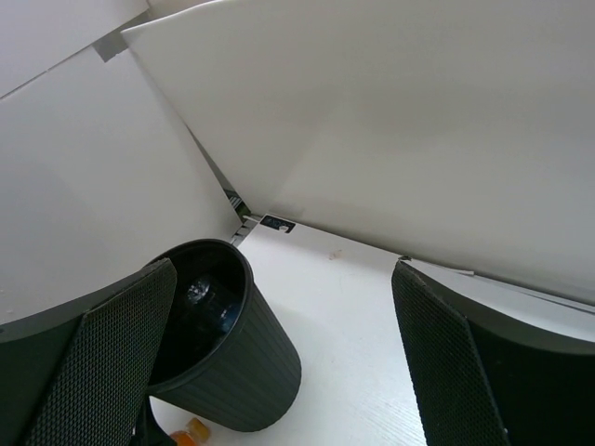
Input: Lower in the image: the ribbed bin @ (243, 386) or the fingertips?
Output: the ribbed bin @ (243, 386)
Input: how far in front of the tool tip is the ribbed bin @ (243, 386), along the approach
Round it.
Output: 6 cm
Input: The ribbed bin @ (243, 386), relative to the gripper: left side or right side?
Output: left
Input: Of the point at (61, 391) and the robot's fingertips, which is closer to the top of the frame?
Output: the robot's fingertips
